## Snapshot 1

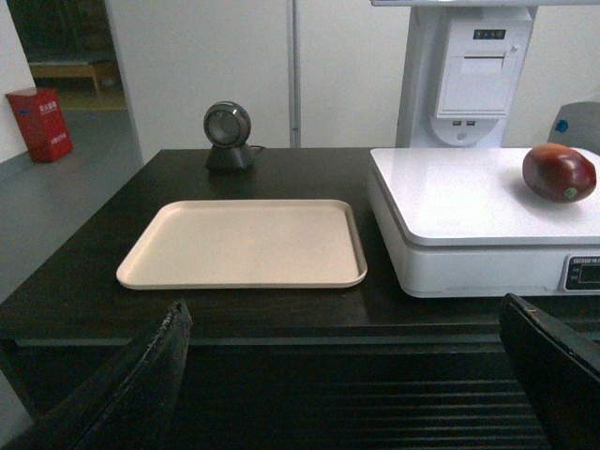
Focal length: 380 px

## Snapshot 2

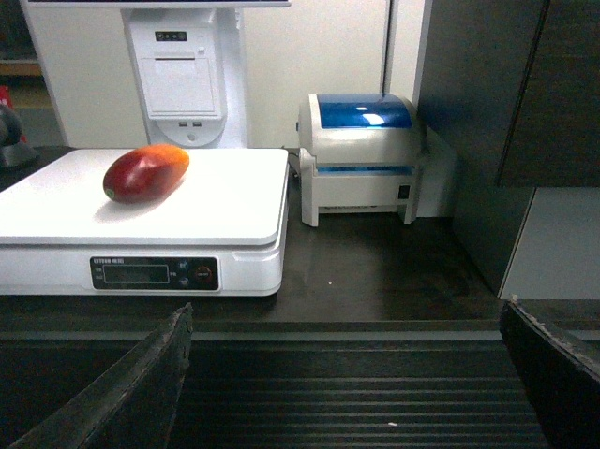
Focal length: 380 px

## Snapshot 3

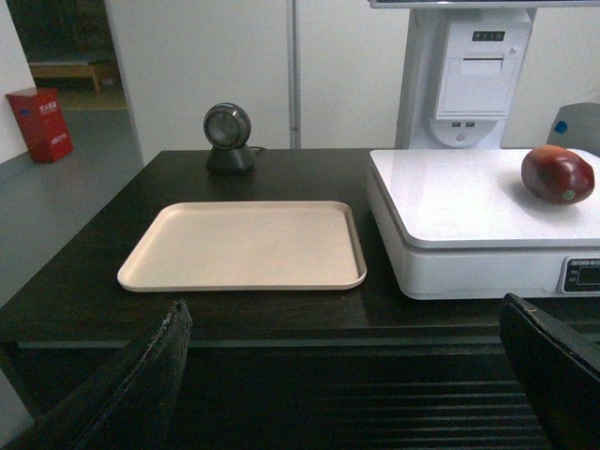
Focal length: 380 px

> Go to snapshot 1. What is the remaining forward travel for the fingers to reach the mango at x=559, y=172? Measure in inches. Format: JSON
{"result_in": 11.8}
